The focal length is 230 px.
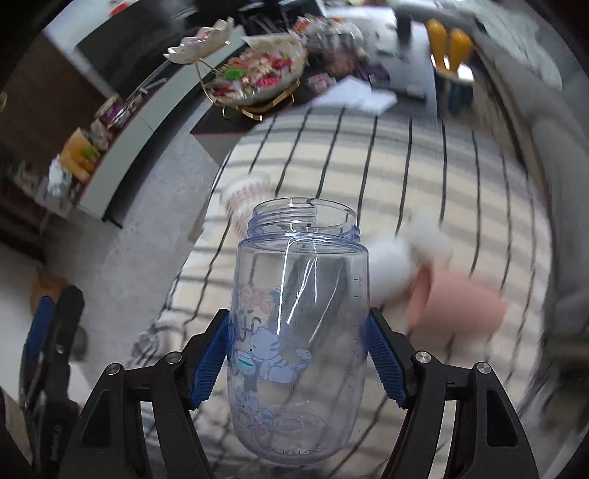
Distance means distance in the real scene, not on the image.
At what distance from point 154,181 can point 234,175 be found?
48.10 inches

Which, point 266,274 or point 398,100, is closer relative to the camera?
point 266,274

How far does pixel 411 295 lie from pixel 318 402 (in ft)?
0.609

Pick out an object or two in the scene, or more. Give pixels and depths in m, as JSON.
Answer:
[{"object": "paper cup", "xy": [244, 195], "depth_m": 0.263}, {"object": "checked cloth", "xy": [405, 177], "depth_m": 0.289}]

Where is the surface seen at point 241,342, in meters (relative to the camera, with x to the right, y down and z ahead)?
(-0.023, 0.037, 0.087)

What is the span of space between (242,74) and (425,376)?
0.706m

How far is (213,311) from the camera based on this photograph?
296mm

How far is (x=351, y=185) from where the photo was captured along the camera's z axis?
1.001 feet

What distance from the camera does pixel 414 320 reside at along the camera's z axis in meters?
0.185

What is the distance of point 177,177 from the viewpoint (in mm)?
1143

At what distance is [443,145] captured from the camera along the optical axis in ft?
0.941

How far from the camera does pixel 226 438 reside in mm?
234

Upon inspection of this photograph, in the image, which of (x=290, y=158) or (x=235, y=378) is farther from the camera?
(x=290, y=158)

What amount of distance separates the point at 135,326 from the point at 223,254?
1010mm

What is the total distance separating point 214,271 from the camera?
0.314 meters

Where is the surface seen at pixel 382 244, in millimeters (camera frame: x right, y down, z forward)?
(86, -9, 219)

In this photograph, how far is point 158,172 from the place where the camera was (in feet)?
3.995
